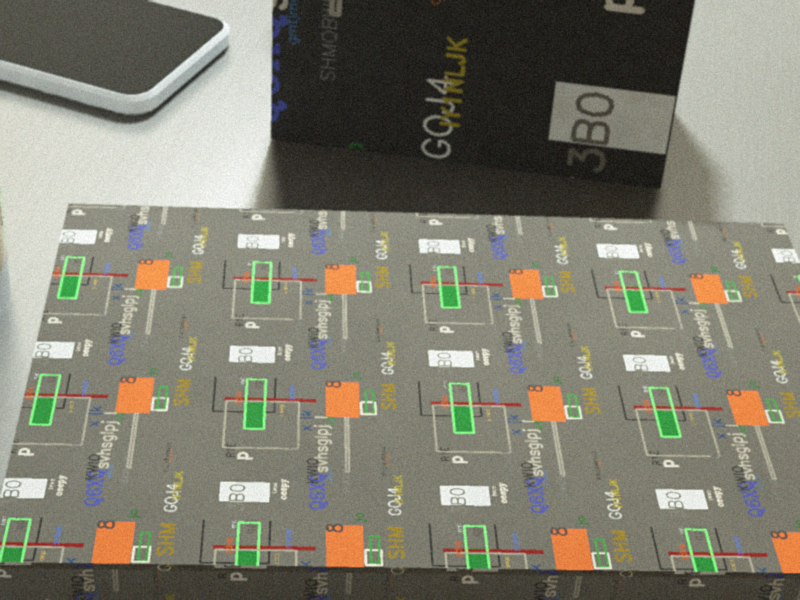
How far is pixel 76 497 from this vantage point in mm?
395

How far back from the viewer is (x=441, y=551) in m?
0.388

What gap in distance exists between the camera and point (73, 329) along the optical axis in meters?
0.449

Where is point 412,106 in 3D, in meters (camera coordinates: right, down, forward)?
(0.004, -0.067, 0.557)

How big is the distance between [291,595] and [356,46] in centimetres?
22.5

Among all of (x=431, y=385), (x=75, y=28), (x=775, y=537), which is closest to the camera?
(x=775, y=537)

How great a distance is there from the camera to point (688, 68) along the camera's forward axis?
0.636 meters

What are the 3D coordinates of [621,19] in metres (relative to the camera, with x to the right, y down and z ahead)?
(0.072, -0.091, 0.527)

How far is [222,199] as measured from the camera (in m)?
0.541

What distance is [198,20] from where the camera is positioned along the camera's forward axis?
627 mm

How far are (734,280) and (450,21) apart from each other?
13.0 centimetres

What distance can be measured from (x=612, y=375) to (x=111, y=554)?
0.484 feet

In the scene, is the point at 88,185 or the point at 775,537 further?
the point at 88,185

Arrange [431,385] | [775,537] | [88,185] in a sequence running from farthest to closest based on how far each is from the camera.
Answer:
[88,185] → [431,385] → [775,537]

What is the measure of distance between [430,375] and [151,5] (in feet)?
0.849

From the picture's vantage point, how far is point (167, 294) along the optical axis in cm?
46.4

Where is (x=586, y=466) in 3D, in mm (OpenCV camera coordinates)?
(48, 43, 415)

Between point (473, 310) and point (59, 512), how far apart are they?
5.39 inches

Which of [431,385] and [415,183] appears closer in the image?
[431,385]

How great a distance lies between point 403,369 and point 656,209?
0.148 meters

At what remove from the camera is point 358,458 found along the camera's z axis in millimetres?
413

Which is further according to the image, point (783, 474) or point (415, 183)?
point (415, 183)

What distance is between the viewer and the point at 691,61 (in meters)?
0.641
